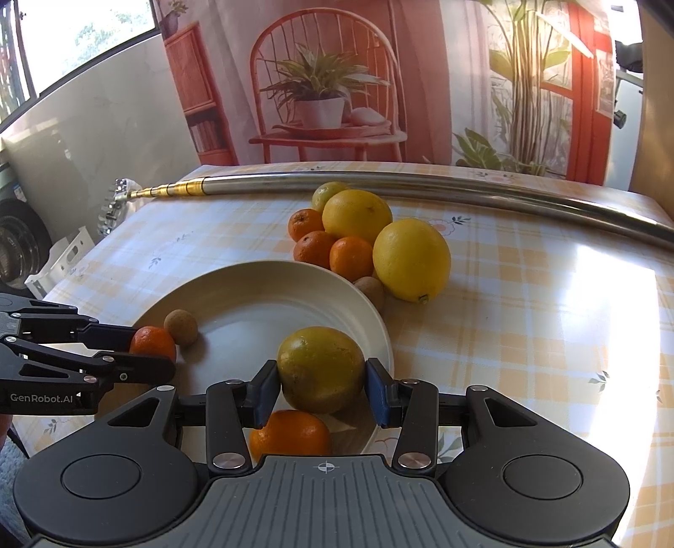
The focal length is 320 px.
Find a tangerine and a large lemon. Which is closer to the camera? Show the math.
Tangerine: pixel (291, 432), depth ~ 11.7 cm
Large lemon: pixel (413, 259), depth ~ 19.2 cm
Compare the depths: 11.7 < 19.2
Closer to the camera: tangerine
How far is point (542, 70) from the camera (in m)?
0.393
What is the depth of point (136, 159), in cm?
108.6
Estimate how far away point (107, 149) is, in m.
1.002
